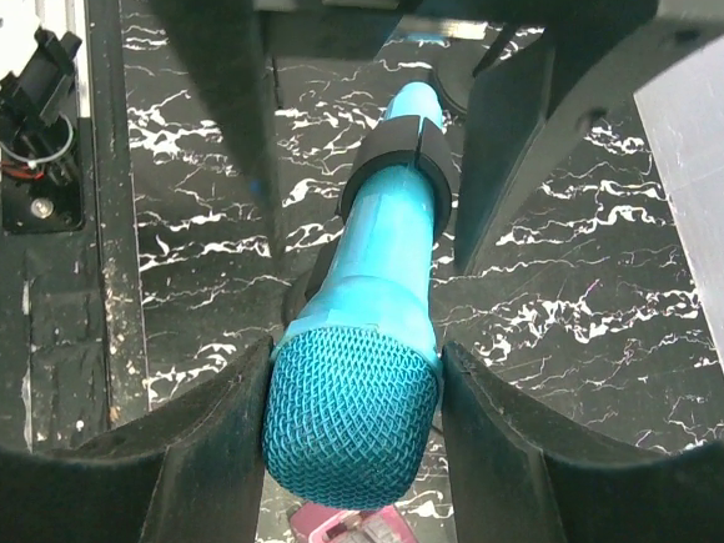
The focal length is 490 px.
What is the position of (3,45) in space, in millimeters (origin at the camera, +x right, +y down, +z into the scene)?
(-258, -163, 354)

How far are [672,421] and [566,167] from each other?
1.158 feet

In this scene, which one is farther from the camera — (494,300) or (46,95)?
(494,300)

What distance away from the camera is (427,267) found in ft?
0.529

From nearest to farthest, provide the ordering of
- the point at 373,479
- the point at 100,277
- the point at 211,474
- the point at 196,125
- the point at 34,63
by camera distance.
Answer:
the point at 211,474
the point at 373,479
the point at 34,63
the point at 100,277
the point at 196,125

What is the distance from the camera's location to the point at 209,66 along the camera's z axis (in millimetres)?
111

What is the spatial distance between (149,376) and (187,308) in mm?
74

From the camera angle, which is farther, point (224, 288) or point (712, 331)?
point (712, 331)

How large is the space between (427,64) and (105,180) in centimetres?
42.5

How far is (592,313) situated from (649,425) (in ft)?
0.494

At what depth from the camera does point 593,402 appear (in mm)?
578

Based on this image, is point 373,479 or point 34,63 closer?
point 373,479

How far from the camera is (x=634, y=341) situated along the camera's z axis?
618mm

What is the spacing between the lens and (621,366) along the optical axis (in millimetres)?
602

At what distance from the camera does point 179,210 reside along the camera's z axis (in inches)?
20.42

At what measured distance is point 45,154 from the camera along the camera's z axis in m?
0.476

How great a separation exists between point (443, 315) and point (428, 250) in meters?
0.403

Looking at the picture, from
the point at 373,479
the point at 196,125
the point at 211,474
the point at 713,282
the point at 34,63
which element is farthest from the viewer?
the point at 713,282

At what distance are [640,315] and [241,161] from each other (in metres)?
0.639

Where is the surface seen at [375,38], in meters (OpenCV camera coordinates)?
(0.004, -0.071, 0.151)

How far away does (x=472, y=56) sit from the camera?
658 mm

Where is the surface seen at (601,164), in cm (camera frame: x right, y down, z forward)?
(33.6, -15.1, 68.6)

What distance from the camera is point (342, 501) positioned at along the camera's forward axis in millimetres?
115
